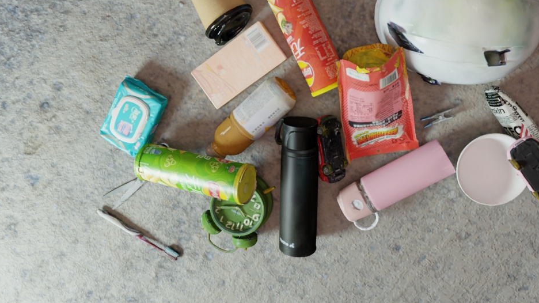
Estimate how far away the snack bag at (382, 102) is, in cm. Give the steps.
Edge pixels: (368, 44), (384, 153)
Physical span across the line of sight ≈ 18.3 cm
Span in pixels = √((384 − 368)² + (153 − 44)²) = 110 px
Focal length ≈ 530 px
Distance from the camera = focal length × physical span / span in pixels = 530 × 18.3 / 110 = 88.2 cm
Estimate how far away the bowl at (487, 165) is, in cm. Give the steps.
Edge pixels: (491, 133), (491, 205)
Physical span across the line of sight ≈ 12.0 cm
Span in pixels = 205 − 133 = 72 px
Distance from the camera = focal length × physical span / span in pixels = 530 × 12.0 / 72 = 88.3 cm
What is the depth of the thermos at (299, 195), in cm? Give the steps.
Edge pixels: (296, 116), (300, 257)
Physical span across the line of sight ≈ 24.9 cm
Span in pixels = √((300 − 296)² + (257 − 116)²) = 141 px
Distance from the camera = focal length × physical span / span in pixels = 530 × 24.9 / 141 = 93.6 cm
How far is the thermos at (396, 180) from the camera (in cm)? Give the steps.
Edge pixels: (345, 216), (446, 153)
Physical span across the line of sight ≈ 20.6 cm
Span in pixels = √((446 − 345)² + (216 − 153)²) = 119 px
Distance from the camera = focal length × physical span / span in pixels = 530 × 20.6 / 119 = 91.7 cm
